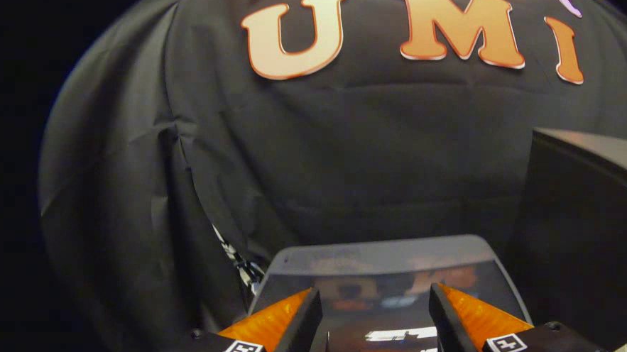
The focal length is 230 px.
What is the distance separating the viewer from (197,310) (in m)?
0.63

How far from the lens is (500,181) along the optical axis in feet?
1.76

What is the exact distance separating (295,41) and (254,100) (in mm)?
232

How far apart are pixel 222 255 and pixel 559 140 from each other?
0.97 meters

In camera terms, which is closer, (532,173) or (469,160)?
(532,173)

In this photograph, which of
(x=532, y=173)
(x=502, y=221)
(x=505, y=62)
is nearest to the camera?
(x=532, y=173)

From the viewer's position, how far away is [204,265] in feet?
2.36

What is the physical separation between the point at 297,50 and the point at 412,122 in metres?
0.40

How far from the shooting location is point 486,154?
1.728 feet

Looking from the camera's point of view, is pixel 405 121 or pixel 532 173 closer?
pixel 532 173

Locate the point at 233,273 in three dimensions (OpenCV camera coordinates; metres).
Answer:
(-0.337, 0.413, 0.800)

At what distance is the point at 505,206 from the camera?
0.55 metres

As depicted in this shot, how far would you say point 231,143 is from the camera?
0.74 meters

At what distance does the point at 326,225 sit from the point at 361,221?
118 mm

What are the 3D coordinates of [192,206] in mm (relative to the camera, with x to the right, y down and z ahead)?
(-416, 100, 708)

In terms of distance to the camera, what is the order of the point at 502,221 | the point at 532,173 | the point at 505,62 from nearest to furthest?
1. the point at 532,173
2. the point at 505,62
3. the point at 502,221

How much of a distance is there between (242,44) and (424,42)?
0.54m

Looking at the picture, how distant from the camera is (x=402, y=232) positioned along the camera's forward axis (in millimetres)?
687

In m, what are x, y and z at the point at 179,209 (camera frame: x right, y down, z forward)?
(-0.449, 0.106, 0.665)

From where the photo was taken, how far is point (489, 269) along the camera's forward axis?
25.6 centimetres

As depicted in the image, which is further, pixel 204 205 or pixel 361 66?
pixel 204 205

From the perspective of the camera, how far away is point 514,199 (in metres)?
0.54

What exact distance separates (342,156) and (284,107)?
0.24m
